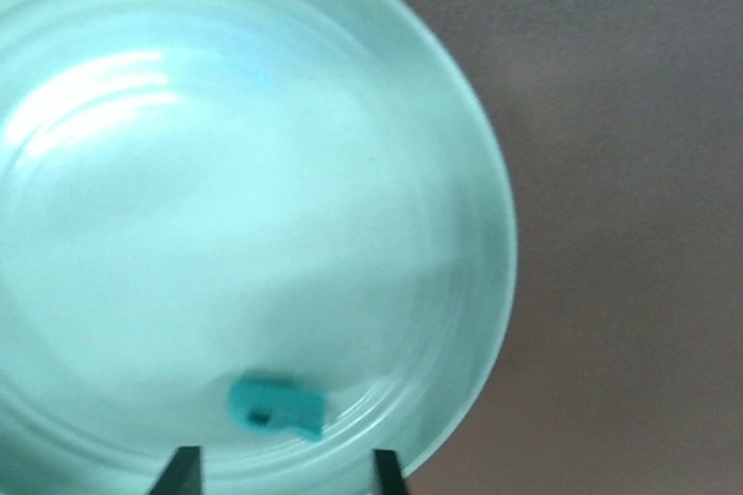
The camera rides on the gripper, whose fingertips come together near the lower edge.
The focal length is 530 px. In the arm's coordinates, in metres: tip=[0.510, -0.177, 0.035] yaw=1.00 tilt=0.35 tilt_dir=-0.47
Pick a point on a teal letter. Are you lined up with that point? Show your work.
Teal letter: at (276, 407)
Going straight down, the gripper lands at: (287, 438)
Gap right in the picture: about -0.004 m
Gap up in the picture: about 0.012 m
Picture right, in the arm's axes = (cos(yaw), sin(yaw)) = (cos(1.00), sin(1.00)) = (0.540, 0.841)
Picture up, in the arm's axes = (-sin(yaw), cos(yaw)) = (-0.841, 0.540)
Move = gap right * picture right + gap up * picture up = -0.004 * (0.540, 0.841) + 0.012 * (-0.841, 0.540) = (-0.012, 0.003) m
New position = tip + move = (0.510, -0.177) + (-0.012, 0.003) = (0.498, -0.174) m
Distance to move = sqrt((-0.012)^2 + 0.003^2) = 0.012 m
Lined up (within 0.02 m)? 0.012 < 0.02, so yes
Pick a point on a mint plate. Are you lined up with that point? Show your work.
Mint plate: at (451, 139)
Going straight down, the gripper lands at: (287, 438)
Gap right in the picture: about 0.048 m
Gap up in the picture: about 0.103 m
Picture right, in the arm's axes = (cos(yaw), sin(yaw)) = (cos(1.00), sin(1.00)) = (0.540, 0.841)
Picture up, in the arm's axes = (-sin(yaw), cos(yaw)) = (-0.841, 0.540)
Move = gap right * picture right + gap up * picture up = 0.048 * (0.540, 0.841) + 0.103 * (-0.841, 0.540) = (-0.061, 0.096) m
New position = tip + move = (0.510, -0.177) + (-0.061, 0.096) = (0.449, -0.081) m
Distance to move = sqrt((-0.061)^2 + 0.096^2) = 0.114 m
Lined up (within 0.02 m)? 0.114 >= 0.02, so no
